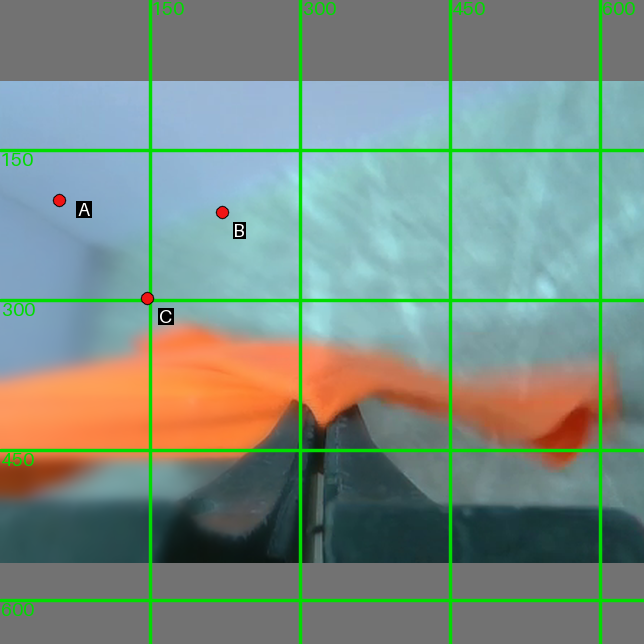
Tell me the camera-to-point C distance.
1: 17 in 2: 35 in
2
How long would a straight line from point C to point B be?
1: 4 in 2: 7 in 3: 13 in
2
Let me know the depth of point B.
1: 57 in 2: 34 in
2
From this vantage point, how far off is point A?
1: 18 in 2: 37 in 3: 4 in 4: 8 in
2
